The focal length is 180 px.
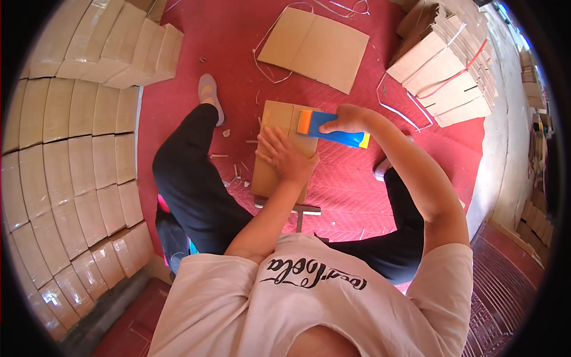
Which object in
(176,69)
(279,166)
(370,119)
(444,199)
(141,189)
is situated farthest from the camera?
(141,189)

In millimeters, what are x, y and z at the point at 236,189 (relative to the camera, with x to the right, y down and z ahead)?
(-188, 49, 758)

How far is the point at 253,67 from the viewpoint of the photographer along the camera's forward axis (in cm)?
63.4

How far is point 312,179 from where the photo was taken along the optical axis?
716mm

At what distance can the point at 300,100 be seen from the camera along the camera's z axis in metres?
0.65

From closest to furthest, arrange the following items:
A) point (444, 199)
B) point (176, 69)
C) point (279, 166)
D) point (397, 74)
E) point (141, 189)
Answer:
point (444, 199) < point (279, 166) < point (397, 74) < point (176, 69) < point (141, 189)

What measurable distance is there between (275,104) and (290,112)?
0.144ft

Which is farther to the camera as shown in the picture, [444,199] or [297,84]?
[297,84]

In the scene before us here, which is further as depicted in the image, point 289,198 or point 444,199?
point 289,198

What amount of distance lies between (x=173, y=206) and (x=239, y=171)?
1.406 ft

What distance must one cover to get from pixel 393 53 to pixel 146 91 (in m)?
1.22

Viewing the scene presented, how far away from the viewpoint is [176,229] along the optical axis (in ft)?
1.60

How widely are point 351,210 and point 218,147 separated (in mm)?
623

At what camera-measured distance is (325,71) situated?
611 millimetres

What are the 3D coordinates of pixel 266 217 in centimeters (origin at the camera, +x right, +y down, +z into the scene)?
(-2.7, 7.7, 34.1)

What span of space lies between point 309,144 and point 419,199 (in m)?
0.29

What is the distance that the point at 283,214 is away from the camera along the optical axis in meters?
0.36

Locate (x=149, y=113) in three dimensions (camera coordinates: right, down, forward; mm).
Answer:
(-682, -330, 723)

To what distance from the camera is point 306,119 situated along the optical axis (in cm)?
39.5

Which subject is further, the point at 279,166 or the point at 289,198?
the point at 279,166

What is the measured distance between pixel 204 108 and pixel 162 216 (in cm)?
38.9

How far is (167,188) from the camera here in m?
0.30

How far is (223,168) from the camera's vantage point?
75.0 centimetres
